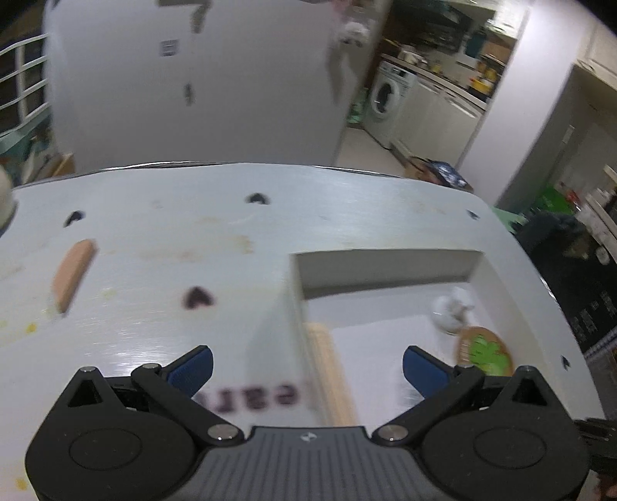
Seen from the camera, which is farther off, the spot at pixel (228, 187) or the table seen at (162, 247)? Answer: The spot at pixel (228, 187).
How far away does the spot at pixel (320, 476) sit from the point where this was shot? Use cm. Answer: Approximately 4.8 cm.
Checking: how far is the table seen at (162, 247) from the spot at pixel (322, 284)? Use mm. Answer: Approximately 180 mm.
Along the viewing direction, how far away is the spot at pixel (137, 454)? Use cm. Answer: Approximately 4.6 cm.
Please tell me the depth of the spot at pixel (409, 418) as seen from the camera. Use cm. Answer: Approximately 6.5 cm.
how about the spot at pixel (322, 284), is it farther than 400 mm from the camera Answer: No.
